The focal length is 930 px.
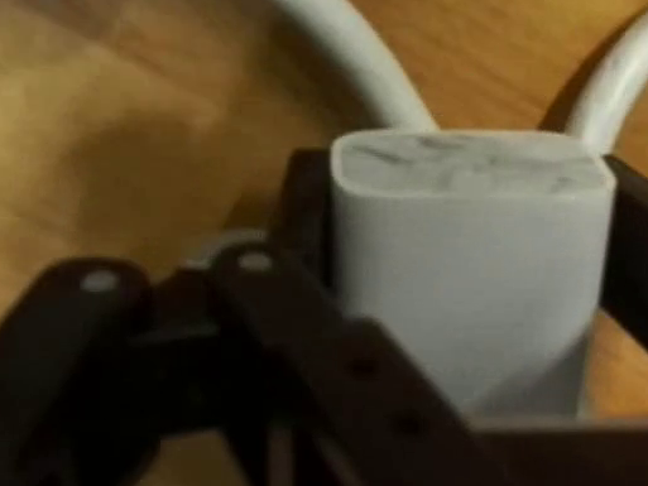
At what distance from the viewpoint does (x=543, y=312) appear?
14.1 centimetres

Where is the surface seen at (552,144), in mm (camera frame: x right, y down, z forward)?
(37, -16, 151)

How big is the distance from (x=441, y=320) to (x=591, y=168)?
0.033 m

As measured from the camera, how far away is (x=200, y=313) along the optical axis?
0.392 ft

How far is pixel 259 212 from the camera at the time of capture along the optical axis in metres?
0.180

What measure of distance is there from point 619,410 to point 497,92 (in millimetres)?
80

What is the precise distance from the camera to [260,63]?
172 millimetres

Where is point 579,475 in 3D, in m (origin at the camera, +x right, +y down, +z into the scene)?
(0.024, 0.022, 0.090)

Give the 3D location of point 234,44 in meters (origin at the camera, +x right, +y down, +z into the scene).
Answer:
(-0.017, -0.037, 0.170)

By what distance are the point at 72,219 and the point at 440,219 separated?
7.5 cm

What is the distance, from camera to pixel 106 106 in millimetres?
169

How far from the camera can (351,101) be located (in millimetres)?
177

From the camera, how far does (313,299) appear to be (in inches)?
4.19

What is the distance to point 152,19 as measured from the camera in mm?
165

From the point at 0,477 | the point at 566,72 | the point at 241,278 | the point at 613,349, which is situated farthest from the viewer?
the point at 613,349

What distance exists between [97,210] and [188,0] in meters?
0.043

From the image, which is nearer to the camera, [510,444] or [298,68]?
[510,444]

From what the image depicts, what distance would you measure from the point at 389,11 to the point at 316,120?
0.025 meters

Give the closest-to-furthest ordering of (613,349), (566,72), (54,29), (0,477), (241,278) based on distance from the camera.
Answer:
(0,477), (241,278), (54,29), (566,72), (613,349)

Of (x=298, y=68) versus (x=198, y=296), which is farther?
(x=298, y=68)

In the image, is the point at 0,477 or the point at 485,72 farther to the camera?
the point at 485,72

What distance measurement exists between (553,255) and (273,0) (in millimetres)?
65

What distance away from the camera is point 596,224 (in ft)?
0.450
